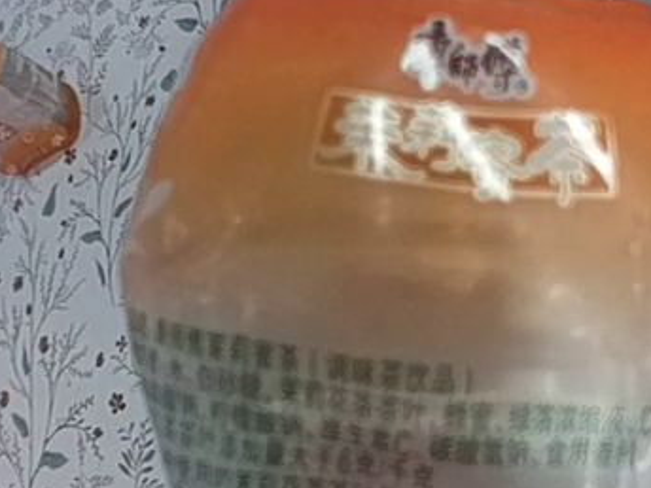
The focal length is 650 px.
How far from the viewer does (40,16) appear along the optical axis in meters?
0.671

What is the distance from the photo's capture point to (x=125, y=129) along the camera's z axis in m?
0.541

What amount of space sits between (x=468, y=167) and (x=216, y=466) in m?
0.034

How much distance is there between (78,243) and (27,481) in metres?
0.212

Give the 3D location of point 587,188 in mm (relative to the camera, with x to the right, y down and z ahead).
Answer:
(21, -5, 49)

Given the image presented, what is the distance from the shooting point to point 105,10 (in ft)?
2.005

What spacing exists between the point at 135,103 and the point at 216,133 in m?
0.529

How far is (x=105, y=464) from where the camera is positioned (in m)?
0.462

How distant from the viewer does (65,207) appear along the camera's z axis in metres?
0.553

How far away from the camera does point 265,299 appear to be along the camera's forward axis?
0.171ft

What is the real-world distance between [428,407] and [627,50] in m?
0.036

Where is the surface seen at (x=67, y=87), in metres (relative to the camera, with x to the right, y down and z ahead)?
(-0.240, -0.141, 0.552)

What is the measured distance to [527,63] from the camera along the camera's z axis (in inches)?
2.01

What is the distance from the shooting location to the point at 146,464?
1.454 feet

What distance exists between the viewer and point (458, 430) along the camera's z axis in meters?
0.049

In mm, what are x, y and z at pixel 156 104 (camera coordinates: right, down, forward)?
(-146, -117, 532)

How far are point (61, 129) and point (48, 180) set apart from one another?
5.5 centimetres

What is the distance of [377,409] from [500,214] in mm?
18
